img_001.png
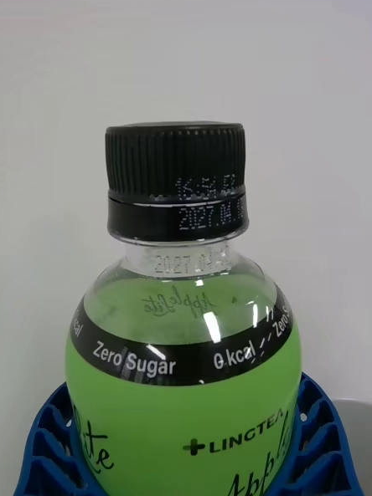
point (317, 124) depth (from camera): 28.9 centimeters.
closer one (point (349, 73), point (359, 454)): Point (349, 73).
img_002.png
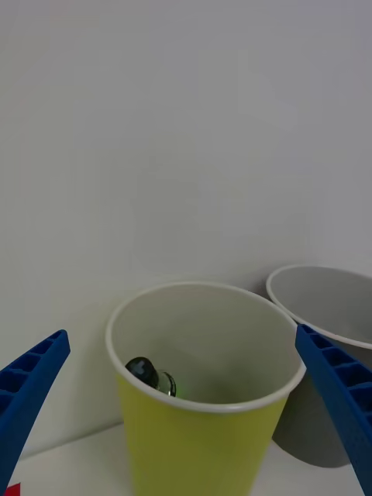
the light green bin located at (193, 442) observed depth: 26.4 centimeters.
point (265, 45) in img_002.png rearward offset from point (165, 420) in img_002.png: 11.5 centimeters.
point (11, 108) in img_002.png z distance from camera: 27.7 centimeters.
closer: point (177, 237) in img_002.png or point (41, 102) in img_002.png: Point (41, 102) in img_002.png.
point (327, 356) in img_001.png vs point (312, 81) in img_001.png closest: Point (312, 81) in img_001.png.
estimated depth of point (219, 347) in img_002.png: 42.0 centimeters.
